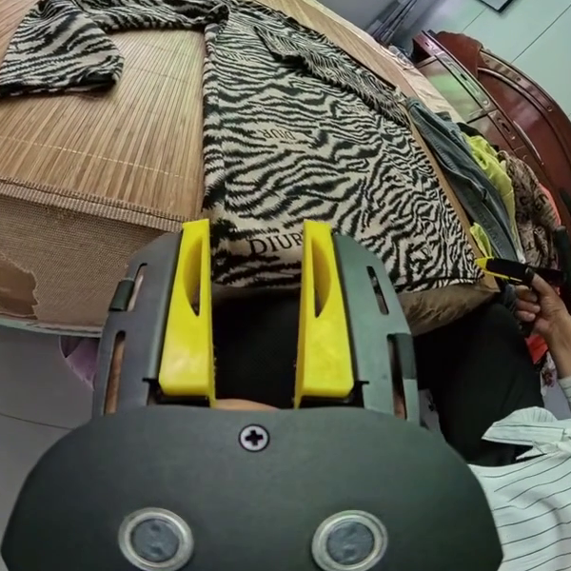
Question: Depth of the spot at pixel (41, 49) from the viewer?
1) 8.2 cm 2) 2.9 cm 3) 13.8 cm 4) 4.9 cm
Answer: 3) 13.8 cm

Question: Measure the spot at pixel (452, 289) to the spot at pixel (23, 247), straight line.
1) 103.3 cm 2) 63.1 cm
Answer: 2) 63.1 cm

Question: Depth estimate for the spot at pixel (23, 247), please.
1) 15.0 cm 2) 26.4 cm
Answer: 1) 15.0 cm

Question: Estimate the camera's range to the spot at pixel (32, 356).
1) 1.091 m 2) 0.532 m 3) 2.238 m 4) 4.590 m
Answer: 2) 0.532 m

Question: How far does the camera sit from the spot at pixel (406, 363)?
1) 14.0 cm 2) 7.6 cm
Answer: 2) 7.6 cm

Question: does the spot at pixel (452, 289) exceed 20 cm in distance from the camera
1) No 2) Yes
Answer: 2) Yes

